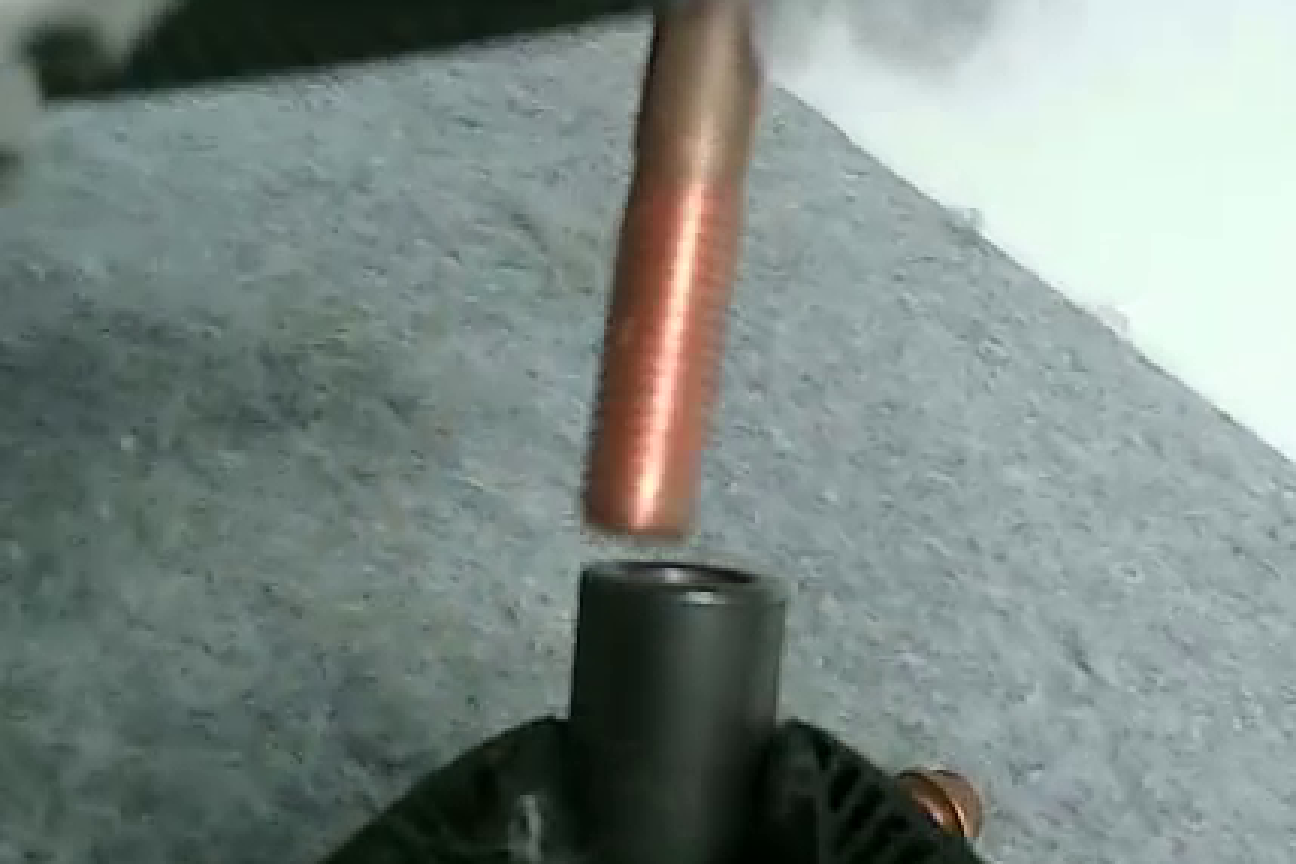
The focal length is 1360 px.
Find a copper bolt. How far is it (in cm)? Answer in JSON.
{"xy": [705, 77], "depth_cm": 12.1}
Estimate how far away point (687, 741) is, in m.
0.118
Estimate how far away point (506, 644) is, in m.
0.266
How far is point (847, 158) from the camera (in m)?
0.509
